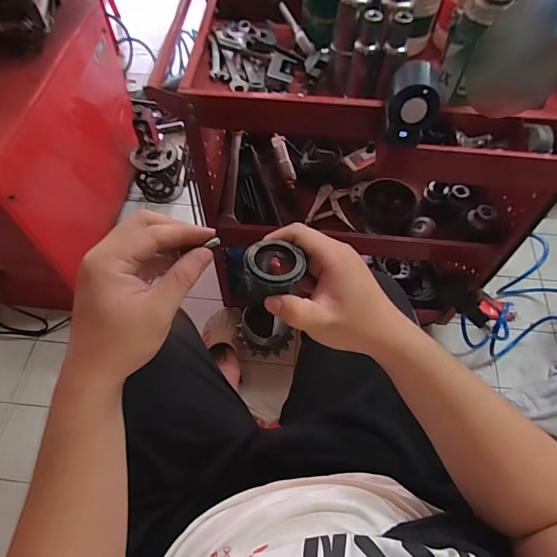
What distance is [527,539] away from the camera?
30.5 centimetres

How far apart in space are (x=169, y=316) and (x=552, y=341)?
1353 mm

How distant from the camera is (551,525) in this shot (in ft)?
0.974

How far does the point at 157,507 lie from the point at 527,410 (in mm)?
1067

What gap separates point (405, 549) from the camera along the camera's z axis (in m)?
0.271

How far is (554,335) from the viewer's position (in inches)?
48.43

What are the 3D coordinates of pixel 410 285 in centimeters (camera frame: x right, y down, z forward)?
(41.0, 3.0, 121.0)

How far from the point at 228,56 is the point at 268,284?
2.122 ft

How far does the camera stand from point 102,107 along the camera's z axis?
143.7cm

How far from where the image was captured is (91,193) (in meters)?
1.522

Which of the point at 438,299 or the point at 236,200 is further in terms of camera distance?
the point at 438,299

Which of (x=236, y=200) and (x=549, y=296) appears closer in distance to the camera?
(x=236, y=200)

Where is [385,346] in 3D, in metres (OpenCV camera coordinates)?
(0.091, 0.060, 0.324)

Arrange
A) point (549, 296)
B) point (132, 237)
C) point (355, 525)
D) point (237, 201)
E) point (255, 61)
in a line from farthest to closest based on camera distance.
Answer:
point (549, 296) → point (237, 201) → point (255, 61) → point (355, 525) → point (132, 237)

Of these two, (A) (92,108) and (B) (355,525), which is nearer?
(B) (355,525)

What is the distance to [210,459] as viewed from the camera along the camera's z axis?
43.3 centimetres

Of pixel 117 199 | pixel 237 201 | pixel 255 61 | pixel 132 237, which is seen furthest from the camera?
pixel 117 199

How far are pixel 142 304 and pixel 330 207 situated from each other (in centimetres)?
77.4

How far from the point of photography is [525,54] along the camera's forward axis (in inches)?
30.73

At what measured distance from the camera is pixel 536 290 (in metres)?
1.266

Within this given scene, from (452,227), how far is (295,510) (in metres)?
0.824

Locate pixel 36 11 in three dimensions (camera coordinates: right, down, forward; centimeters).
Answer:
(-60.0, -64.6, 101.4)

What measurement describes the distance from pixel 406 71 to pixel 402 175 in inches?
18.55
